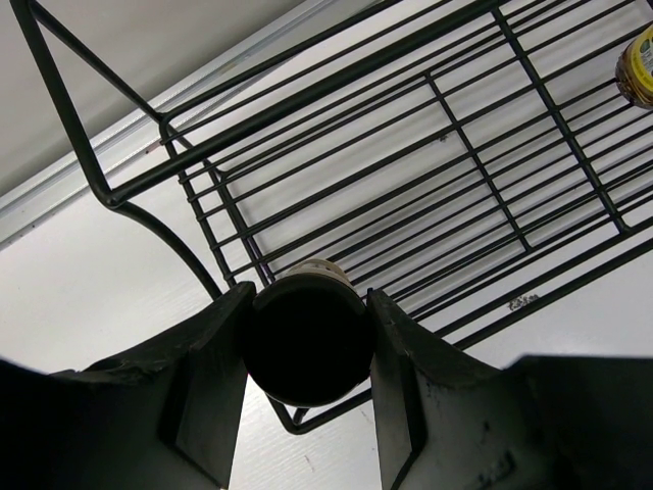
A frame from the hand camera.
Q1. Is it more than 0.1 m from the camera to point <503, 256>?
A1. yes

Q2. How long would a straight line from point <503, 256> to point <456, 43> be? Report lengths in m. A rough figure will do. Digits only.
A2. 0.21

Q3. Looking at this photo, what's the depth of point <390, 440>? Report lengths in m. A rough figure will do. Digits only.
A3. 0.09

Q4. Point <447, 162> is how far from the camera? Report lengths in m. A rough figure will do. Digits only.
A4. 0.37

